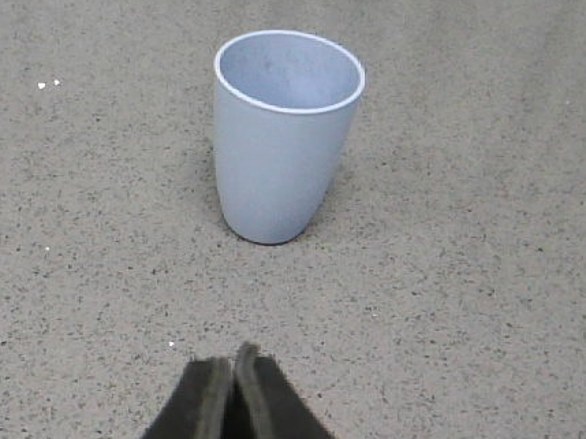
the matte pale blue tapered cup physical width (cm) = 6.9
length (the matte pale blue tapered cup) (cm) = 11.9
measured depth of the matte pale blue tapered cup (cm) = 39.2
